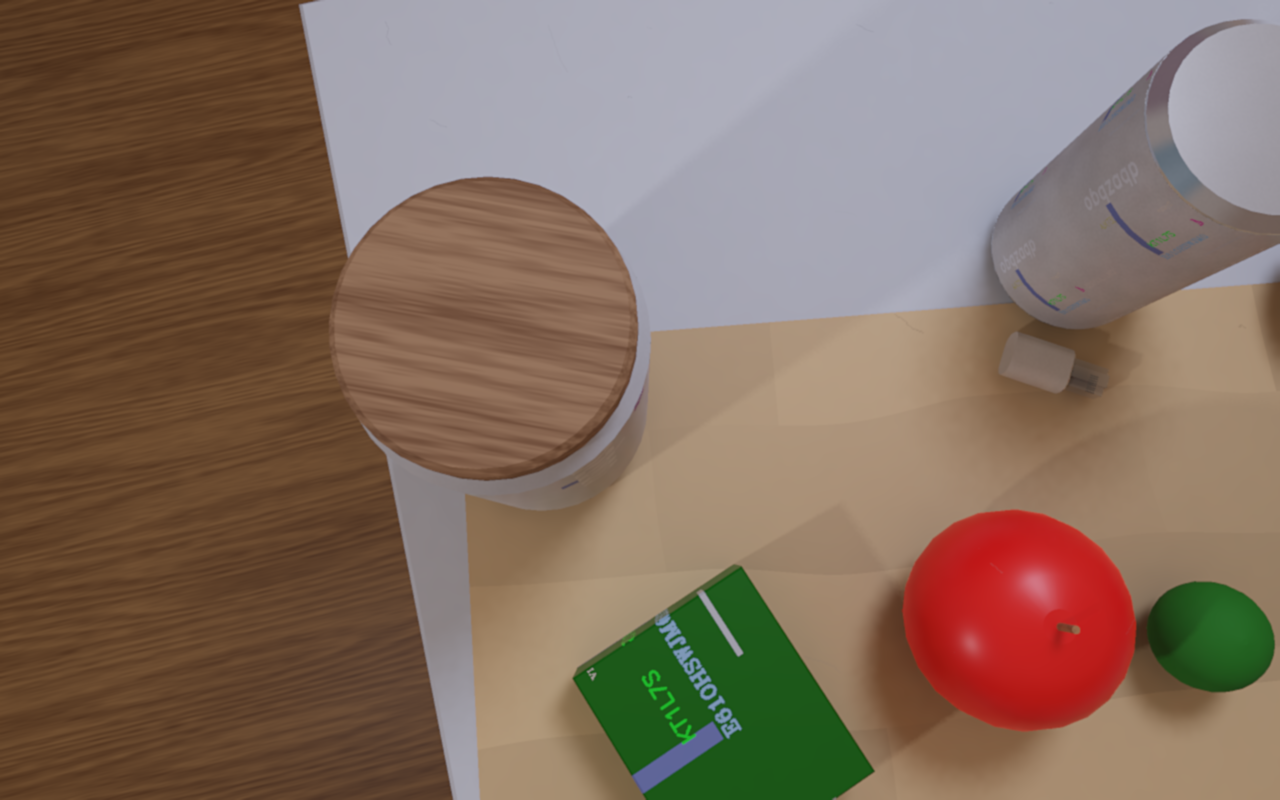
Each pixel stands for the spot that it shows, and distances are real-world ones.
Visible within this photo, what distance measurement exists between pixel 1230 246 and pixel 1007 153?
134 millimetres

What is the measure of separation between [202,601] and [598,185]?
0.959 metres

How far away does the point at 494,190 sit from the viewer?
0.733 feet

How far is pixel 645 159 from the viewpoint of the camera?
378mm

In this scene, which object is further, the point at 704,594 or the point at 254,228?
the point at 254,228

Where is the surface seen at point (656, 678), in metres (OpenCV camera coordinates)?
(0.006, 0.099, 0.315)

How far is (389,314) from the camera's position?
218mm

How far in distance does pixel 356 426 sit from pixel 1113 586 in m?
0.993

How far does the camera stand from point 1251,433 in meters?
0.359

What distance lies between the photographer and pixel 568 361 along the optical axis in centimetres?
21.6

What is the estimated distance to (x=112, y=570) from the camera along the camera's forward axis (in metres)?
1.106

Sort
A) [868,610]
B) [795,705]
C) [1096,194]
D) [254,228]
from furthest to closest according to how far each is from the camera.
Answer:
[254,228] > [868,610] > [795,705] > [1096,194]

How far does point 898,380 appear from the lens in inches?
14.27

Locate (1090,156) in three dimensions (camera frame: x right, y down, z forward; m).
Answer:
(0.146, -0.079, 0.286)

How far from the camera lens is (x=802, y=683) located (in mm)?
315

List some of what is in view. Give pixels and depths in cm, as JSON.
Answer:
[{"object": "box", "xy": [720, 704], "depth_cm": 31.4}, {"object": "jar", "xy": [495, 343], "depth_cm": 21.7}]

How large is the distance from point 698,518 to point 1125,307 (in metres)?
0.178

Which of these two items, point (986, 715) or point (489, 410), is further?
point (986, 715)
